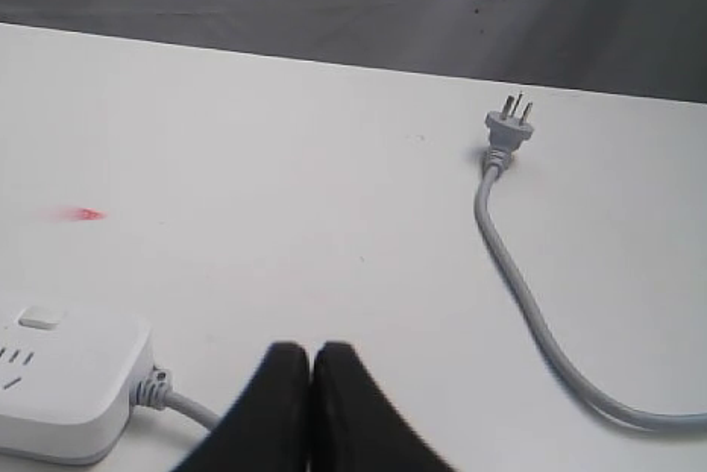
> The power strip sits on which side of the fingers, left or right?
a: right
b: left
b
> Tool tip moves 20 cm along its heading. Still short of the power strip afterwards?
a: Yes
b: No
b
